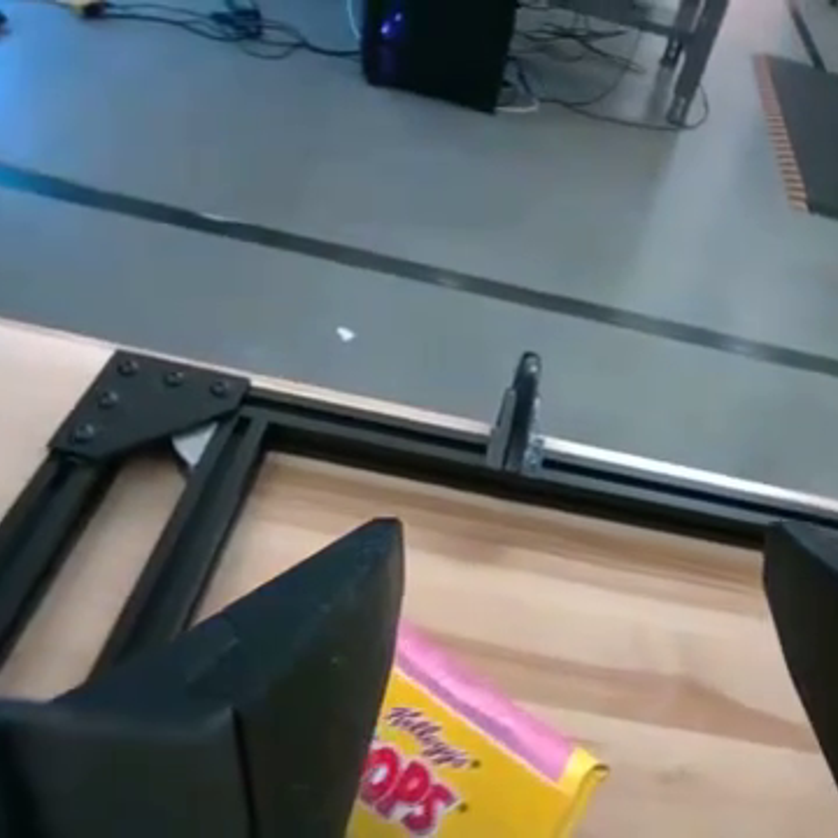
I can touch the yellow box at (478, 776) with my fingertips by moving 2.0 cm to the left, 6.8 cm down and 2.7 cm forward.
